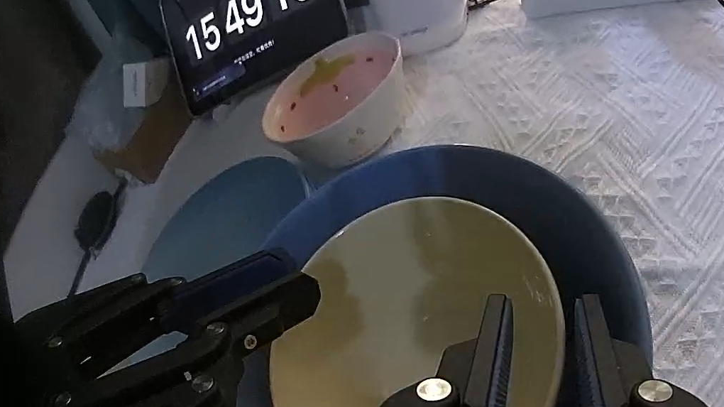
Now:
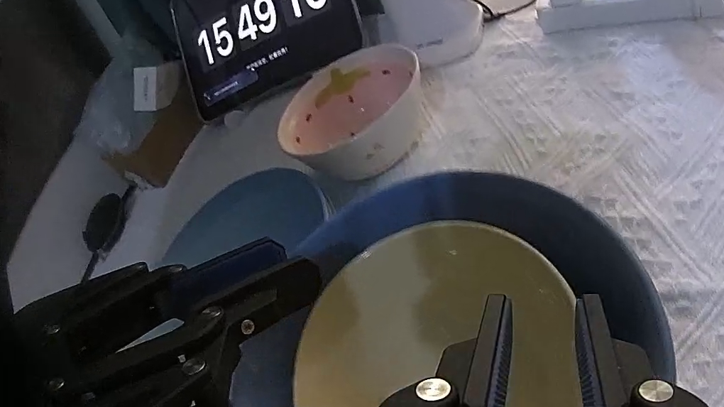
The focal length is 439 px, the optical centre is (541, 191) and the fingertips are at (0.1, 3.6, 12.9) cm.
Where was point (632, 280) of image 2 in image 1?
[617, 261]
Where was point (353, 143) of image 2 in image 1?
[335, 129]
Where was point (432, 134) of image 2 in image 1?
[415, 120]
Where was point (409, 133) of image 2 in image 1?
[392, 119]
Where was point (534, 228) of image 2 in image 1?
[517, 210]
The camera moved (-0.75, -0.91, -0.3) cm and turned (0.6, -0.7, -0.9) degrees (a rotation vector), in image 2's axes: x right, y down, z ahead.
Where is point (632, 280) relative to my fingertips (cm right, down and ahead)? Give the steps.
In image 1: (617, 261)
Lens distortion: too large to triangulate
Depth ≈ 13.0 cm
Right of the camera = (x - centre x) × depth / focal length = (632 - 541) × 13.0 / 439 = 2.7 cm
Down from the camera = (y - centre y) × depth / focal length = (280 - 191) × 13.0 / 439 = 2.6 cm
From the fingertips = (right, down, depth) - fingertips = (2.7, 2.6, 13.0) - (0.1, 3.6, 12.9) = (2.6, -1.0, 0.1) cm
Between the fingers? maybe
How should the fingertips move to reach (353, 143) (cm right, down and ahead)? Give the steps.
In image 1: (335, 129)
Lens distortion: too large to triangulate
Depth ≈ 25.3 cm
Right of the camera ≈ -11.7 cm
Down from the camera ≈ -3.0 cm
From the fingertips = (right, down, depth) - fingertips = (-11.7, -3.0, 25.3) - (0.1, 3.6, 12.9) = (-11.8, -6.6, 12.4) cm
Between the fingers? no
